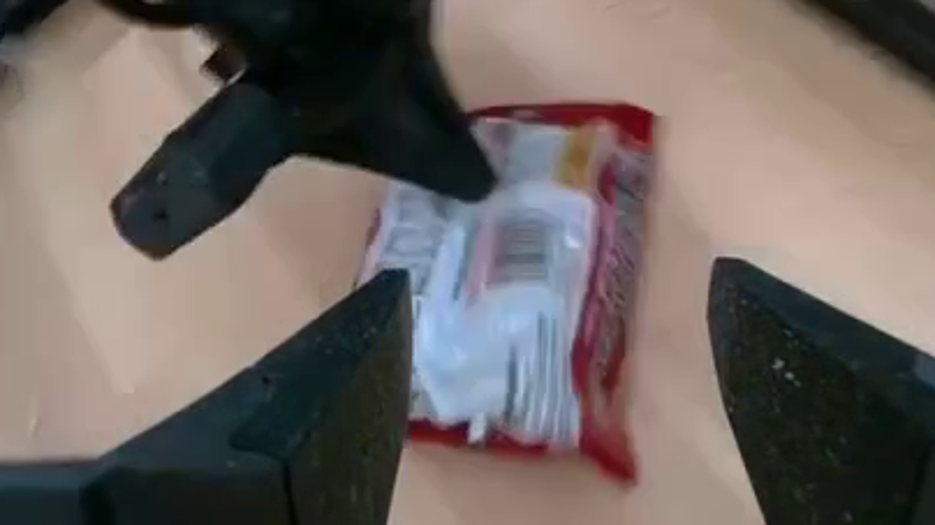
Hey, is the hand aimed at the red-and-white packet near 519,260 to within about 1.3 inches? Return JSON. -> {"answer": false}
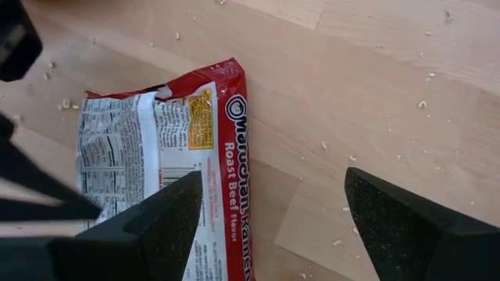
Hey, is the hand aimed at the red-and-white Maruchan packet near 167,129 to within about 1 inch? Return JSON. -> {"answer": false}
